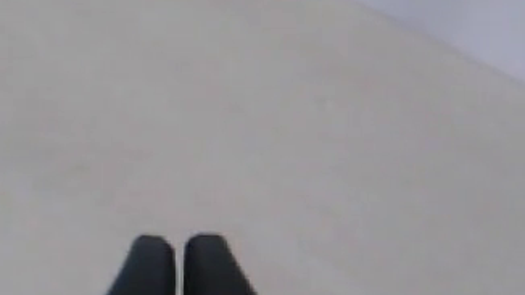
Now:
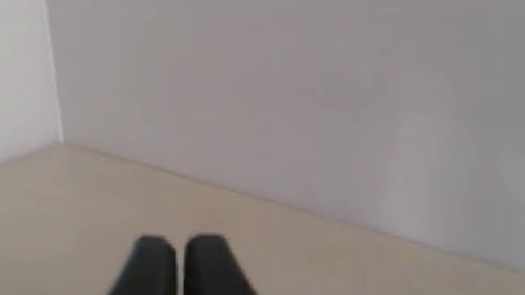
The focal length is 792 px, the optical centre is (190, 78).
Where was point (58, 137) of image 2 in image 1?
out of view
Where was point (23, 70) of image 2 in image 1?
out of view
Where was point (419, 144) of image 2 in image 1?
out of view
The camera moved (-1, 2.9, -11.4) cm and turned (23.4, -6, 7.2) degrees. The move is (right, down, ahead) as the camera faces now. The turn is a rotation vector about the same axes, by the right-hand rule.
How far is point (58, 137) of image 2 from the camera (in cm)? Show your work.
In image 1: out of view, so can't triangulate
Estimated depth ~ 119.7 cm
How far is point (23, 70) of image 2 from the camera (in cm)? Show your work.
In image 1: out of view, so can't triangulate
Estimated depth ~ 114.1 cm
